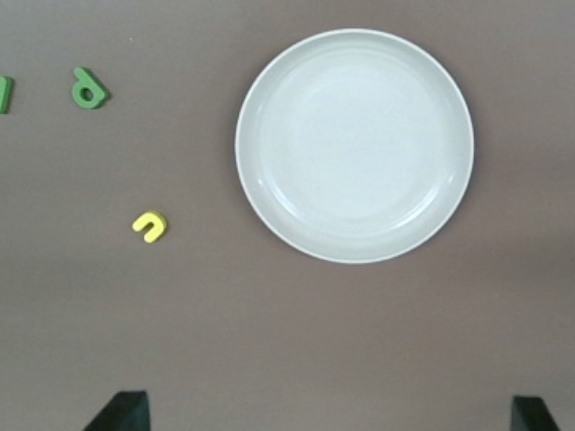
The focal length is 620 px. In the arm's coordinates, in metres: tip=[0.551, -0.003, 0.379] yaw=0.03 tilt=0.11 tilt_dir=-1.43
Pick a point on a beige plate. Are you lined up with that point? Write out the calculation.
Beige plate: pixel (354, 146)
Spot straight below the gripper: (353, 158)
Offset right in the picture ~ 0.000 m
Offset up in the picture ~ 0.010 m
Picture right, in the arm's axes = (cos(yaw), sin(yaw)) = (cos(0.03), sin(0.03)) = (1.000, 0.030)
Picture up, in the arm's axes = (-sin(yaw), cos(yaw)) = (-0.030, 1.000)
Move = offset right * picture right + offset up * picture up = 0.000 * (1.000, 0.030) + 0.010 * (-0.030, 1.000) = (0.000, 0.010) m
New position = tip + move = (0.551, -0.003) + (0.000, 0.010) = (0.551, 0.007) m
Distance to move = sqrt(0.000**2 + 0.010**2) = 0.010 m
Lined up (within 0.02 m)? 0.010 < 0.02, so yes
